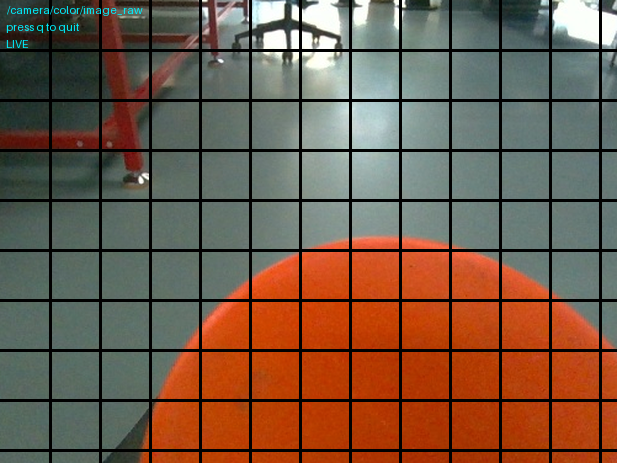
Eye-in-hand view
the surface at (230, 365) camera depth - 9.3 centimetres
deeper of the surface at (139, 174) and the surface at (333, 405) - The surface at (139, 174)
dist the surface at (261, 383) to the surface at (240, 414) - 0.6 centimetres
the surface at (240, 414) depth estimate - 8.6 centimetres
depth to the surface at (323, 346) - 9.3 centimetres
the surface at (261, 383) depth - 8.8 centimetres
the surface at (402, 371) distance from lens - 8.8 centimetres
